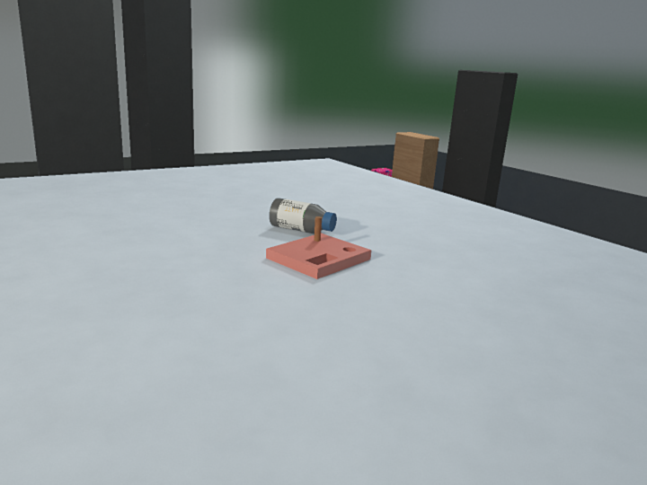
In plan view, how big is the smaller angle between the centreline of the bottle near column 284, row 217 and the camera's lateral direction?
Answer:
24°
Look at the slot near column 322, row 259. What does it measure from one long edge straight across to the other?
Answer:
0.023 metres
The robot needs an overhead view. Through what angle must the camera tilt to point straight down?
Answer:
71°
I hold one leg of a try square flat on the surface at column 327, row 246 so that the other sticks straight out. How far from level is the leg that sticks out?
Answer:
90°
